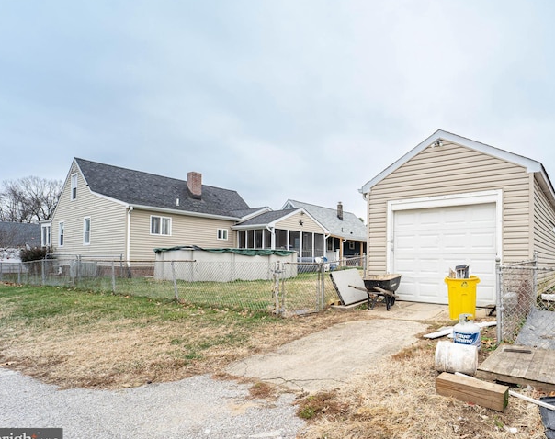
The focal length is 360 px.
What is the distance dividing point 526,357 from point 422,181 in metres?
5.80

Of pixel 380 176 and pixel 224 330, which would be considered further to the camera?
pixel 380 176

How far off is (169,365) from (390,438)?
122 inches

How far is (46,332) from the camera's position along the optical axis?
680 cm

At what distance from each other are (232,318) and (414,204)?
5.25 metres

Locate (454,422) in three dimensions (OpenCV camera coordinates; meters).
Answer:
(1.34, 1.54, 2.71)

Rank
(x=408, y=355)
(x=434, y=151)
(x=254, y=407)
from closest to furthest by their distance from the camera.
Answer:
1. (x=254, y=407)
2. (x=408, y=355)
3. (x=434, y=151)

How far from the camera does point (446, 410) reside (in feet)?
9.46

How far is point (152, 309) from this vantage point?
28.4 feet

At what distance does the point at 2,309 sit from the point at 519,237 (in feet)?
41.6

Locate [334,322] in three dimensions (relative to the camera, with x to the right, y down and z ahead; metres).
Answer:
(1.10, 2.01, 6.97)

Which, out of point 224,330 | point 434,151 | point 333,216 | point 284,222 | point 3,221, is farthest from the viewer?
point 3,221

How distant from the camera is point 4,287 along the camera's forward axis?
15.0 m

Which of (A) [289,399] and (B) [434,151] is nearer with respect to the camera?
(A) [289,399]

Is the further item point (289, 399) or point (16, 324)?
point (16, 324)

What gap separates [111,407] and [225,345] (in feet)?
7.26

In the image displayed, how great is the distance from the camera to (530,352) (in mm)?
3936

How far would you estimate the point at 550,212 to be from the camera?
10806mm

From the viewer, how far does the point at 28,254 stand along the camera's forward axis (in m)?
22.3

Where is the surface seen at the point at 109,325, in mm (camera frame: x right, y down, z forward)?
(-3341, 2116, 7188)

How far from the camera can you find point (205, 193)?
24633 mm

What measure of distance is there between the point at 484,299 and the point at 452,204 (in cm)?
226

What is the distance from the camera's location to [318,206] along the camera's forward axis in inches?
1305
